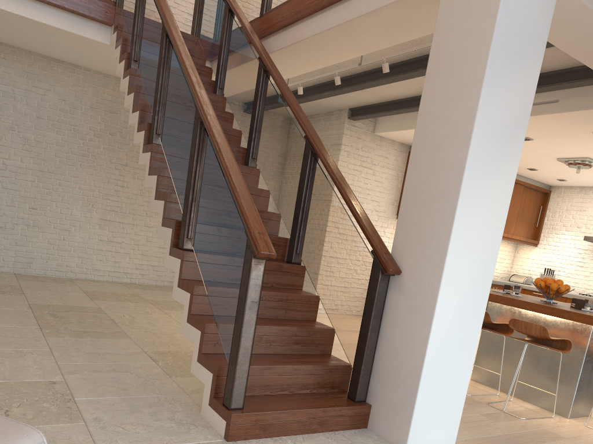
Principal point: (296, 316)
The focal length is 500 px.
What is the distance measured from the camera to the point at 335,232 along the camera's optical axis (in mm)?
3566

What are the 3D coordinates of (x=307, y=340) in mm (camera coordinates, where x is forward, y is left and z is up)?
(3485, -78, -172)

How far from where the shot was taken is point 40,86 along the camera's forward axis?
654cm

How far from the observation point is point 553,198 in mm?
9484

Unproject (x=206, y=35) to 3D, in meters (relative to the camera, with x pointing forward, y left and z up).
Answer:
(5.75, 1.03, 3.20)

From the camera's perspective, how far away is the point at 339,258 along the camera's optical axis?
138 inches

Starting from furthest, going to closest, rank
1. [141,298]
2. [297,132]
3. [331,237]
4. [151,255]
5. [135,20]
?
[151,255] > [141,298] > [135,20] > [297,132] > [331,237]

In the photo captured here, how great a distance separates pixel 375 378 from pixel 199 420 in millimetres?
1130

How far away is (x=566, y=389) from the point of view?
14.1ft

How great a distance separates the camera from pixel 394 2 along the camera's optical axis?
356cm

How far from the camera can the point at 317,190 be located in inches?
149

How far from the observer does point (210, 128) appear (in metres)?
3.15

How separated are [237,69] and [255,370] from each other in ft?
11.4

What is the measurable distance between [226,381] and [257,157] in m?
2.55

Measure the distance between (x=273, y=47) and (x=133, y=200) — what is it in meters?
3.44

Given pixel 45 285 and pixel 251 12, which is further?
pixel 45 285

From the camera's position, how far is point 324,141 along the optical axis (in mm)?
7719

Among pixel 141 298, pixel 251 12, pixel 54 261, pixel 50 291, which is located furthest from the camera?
pixel 54 261

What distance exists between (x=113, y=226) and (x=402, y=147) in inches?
181

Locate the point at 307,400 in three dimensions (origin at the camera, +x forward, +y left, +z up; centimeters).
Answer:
(313, -7, -52)

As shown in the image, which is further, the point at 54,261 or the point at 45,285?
the point at 54,261

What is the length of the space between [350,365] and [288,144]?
195 centimetres

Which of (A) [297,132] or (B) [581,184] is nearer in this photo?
(A) [297,132]
